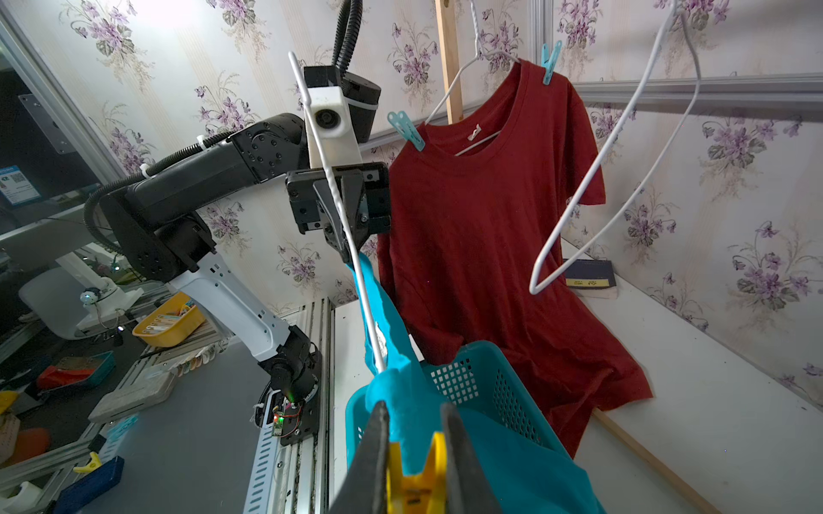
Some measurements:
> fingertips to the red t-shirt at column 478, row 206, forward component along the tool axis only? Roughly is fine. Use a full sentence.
Along the gripper's pointing direction, the red t-shirt at column 478, row 206 lies ahead of the fingertips by 37 cm.
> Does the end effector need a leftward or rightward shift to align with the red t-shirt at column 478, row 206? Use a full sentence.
To grasp the red t-shirt at column 478, row 206, the jaws have to slide right.
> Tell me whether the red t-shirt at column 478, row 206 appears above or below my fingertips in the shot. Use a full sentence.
In the shot, the red t-shirt at column 478, row 206 is above the fingertips.
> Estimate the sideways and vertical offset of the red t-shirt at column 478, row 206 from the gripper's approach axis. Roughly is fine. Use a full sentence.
The alignment correction needed for the red t-shirt at column 478, row 206 in the gripper frame is 9 cm to the right and 5 cm down.
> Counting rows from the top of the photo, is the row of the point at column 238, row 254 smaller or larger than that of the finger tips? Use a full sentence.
The row number is smaller for the point at column 238, row 254.
